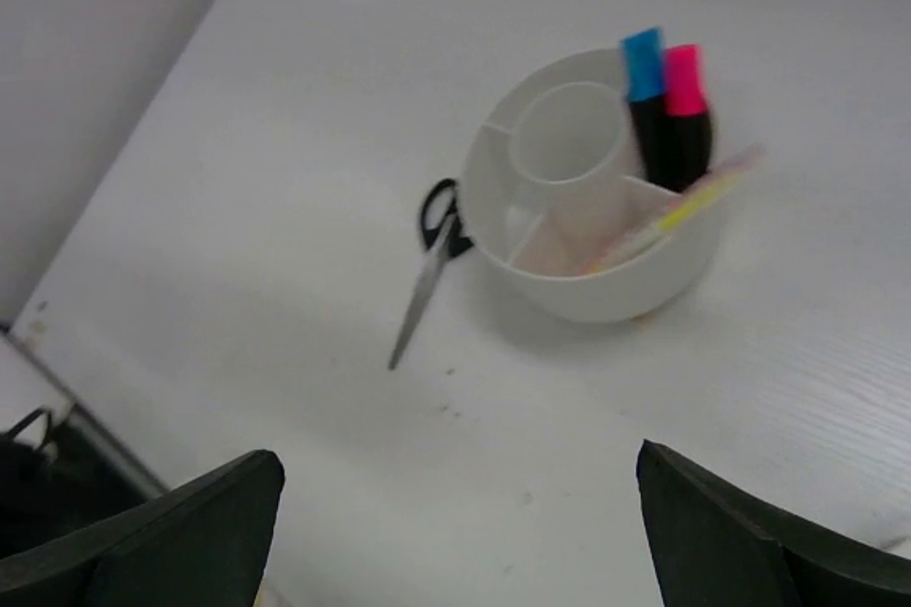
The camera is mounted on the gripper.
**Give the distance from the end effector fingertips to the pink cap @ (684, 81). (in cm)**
~26.8 cm

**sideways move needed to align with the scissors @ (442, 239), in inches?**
left by 0.8 in

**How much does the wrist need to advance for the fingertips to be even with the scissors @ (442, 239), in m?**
~0.311 m

